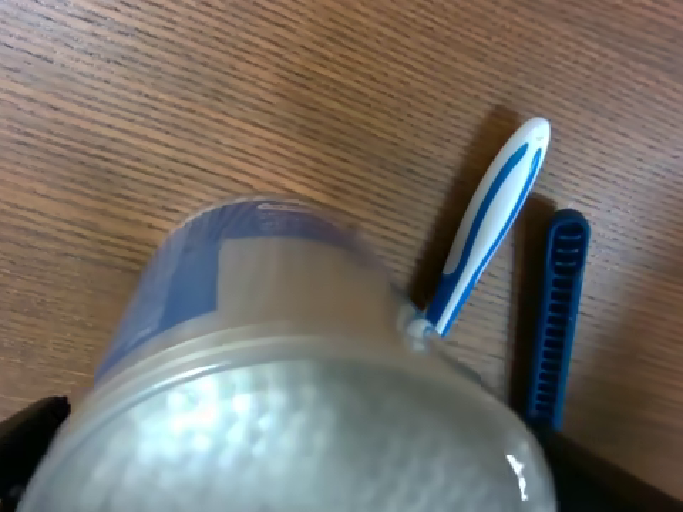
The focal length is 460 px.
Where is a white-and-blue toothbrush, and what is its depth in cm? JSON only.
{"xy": [488, 214], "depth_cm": 13.1}
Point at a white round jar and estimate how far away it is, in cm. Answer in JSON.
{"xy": [290, 371], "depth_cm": 6.0}
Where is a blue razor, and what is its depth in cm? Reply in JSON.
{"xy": [557, 313], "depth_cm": 14.6}
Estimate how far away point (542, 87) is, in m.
0.13
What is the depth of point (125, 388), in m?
0.06
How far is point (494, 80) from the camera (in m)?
0.13
